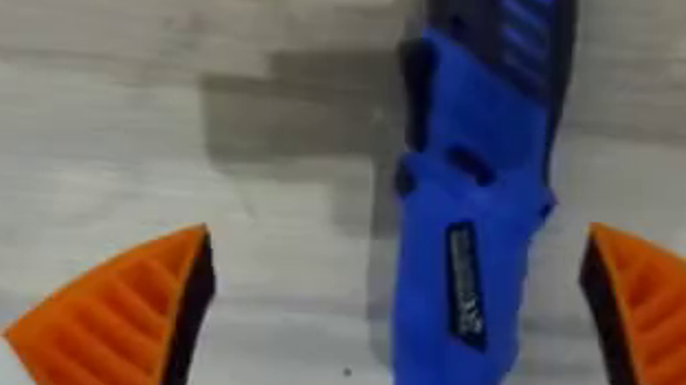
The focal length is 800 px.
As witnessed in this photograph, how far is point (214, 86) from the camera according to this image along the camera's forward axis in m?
0.289

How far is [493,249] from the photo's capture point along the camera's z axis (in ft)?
0.888

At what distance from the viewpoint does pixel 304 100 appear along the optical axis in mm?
292

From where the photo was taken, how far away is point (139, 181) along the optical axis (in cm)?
30.4

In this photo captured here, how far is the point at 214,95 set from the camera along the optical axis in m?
0.291

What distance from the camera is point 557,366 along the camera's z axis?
0.341m

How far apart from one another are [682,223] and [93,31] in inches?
9.10

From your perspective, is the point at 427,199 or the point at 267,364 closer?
the point at 427,199

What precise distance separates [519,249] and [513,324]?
31 mm

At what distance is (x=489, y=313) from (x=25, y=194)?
0.177 metres

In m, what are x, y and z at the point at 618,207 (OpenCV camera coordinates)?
(0.108, 0.006, 0.310)

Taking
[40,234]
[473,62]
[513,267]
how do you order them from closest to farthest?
[473,62] → [513,267] → [40,234]

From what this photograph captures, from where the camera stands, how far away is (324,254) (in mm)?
317

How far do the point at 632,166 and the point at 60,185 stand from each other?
215 mm

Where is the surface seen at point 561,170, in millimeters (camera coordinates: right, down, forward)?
(83, -8, 303)

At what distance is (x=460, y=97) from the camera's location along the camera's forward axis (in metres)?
0.254

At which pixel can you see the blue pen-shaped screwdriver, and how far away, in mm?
[478, 139], 257 mm

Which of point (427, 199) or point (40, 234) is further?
point (40, 234)
